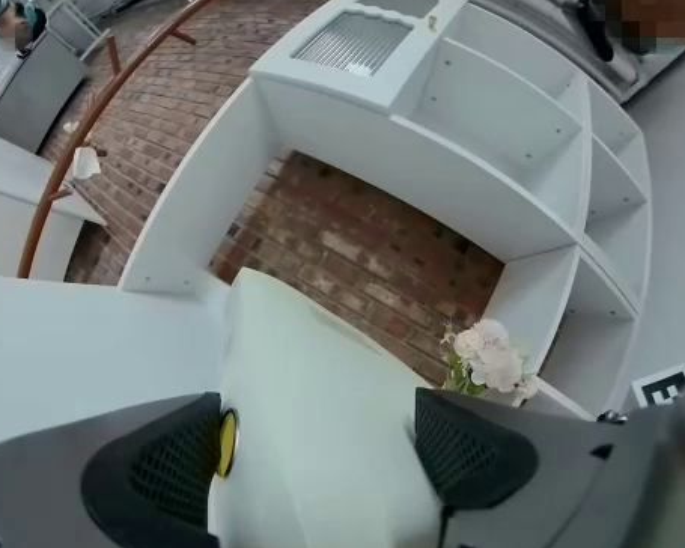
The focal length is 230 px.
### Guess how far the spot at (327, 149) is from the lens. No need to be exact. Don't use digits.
fifty-three centimetres

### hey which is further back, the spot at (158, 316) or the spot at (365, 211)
the spot at (365, 211)

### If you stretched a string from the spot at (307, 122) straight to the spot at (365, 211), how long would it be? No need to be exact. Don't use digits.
twenty-nine centimetres

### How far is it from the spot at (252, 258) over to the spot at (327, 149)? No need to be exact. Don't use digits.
thirty-seven centimetres

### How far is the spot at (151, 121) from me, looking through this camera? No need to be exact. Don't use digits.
seventy-two centimetres

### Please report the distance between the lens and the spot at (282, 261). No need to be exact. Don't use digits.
sixty-four centimetres

